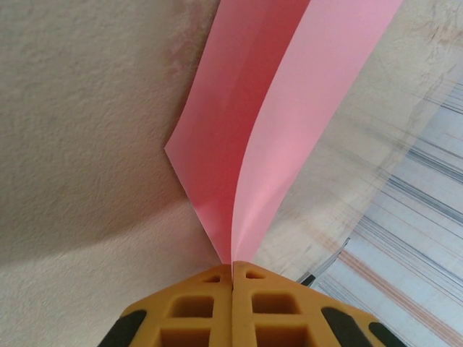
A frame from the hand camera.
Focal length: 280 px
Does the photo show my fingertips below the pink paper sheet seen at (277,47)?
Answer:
yes
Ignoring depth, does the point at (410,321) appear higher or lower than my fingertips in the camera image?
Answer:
lower
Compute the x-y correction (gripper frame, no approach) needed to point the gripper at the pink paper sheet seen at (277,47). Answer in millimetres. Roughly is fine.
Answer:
12mm to the right; 69mm up
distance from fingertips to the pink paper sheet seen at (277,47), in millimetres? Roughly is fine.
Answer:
71mm
